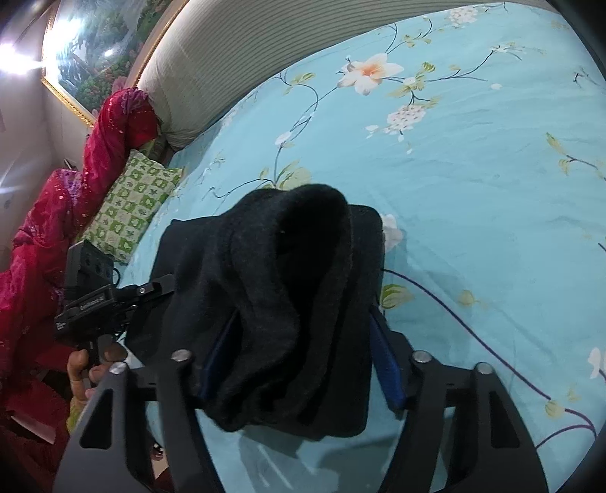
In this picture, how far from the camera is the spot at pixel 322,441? around 98 mm
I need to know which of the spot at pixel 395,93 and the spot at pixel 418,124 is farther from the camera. the spot at pixel 395,93
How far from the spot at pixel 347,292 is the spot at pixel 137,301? around 189 mm
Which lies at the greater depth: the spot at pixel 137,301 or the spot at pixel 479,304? the spot at pixel 137,301
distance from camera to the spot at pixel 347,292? around 114 mm
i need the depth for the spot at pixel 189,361 around 72 mm
